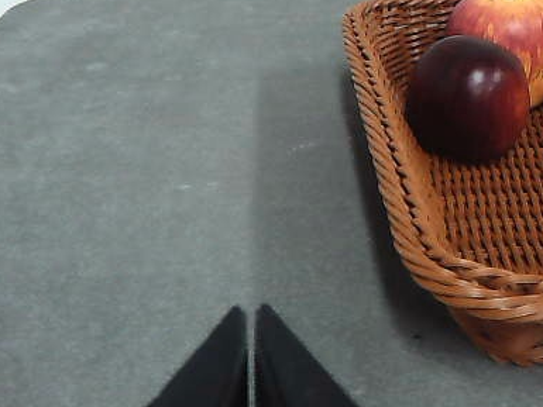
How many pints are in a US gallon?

There are eight US pints in a US gallon.

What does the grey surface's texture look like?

It looks mottled, with faint lighter specks and marks.

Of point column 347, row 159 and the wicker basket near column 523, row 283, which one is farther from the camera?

It would be point column 347, row 159.

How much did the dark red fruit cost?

The photo can't show what the fruit cost.

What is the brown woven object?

A wicker basket.

